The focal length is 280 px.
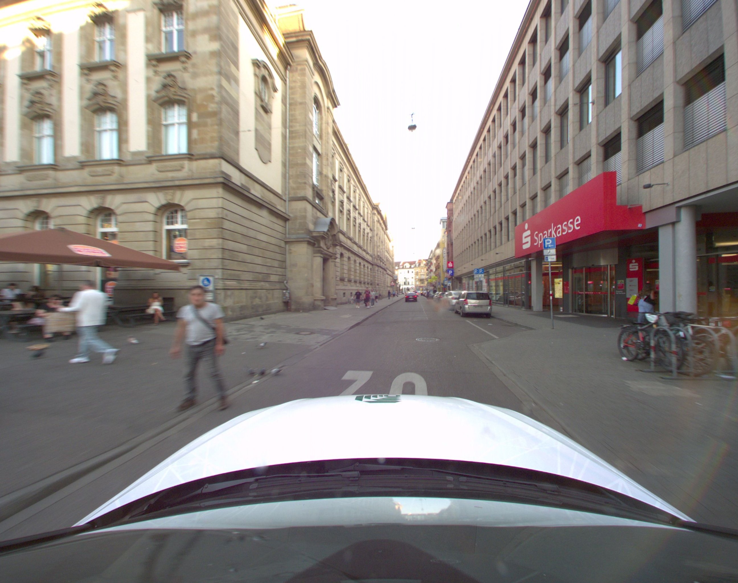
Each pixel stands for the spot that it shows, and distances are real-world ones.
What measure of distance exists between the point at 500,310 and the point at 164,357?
18.9 meters

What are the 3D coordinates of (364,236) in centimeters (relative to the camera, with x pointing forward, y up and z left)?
(4418, 840, 158)

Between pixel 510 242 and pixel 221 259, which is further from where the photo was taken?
pixel 510 242

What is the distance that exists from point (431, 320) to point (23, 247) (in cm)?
1459

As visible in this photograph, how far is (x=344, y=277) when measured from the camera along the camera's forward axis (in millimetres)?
31088

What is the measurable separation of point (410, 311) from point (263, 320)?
1160cm

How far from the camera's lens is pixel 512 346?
23.8ft

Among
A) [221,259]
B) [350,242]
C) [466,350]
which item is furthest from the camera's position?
[350,242]

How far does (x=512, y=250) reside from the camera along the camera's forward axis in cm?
2152

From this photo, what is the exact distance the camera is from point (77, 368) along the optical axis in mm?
5317

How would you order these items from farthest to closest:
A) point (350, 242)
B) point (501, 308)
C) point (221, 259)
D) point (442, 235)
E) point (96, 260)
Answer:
point (442, 235)
point (350, 242)
point (501, 308)
point (221, 259)
point (96, 260)

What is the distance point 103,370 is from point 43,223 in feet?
54.3

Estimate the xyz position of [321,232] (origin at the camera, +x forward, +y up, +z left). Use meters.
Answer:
(19.50, 4.01, 3.75)

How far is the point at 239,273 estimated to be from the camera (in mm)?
14021

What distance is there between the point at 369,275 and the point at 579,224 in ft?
125

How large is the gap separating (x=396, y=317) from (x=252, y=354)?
1112 cm

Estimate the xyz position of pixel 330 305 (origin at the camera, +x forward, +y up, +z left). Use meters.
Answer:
(22.56, -1.29, 3.53)

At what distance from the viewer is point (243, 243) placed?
565 inches

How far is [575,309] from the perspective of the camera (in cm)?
1600

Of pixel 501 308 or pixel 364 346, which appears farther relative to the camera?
pixel 501 308

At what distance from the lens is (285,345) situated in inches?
319

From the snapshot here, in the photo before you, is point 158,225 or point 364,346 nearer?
point 364,346

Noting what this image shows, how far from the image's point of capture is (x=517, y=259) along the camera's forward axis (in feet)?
67.9
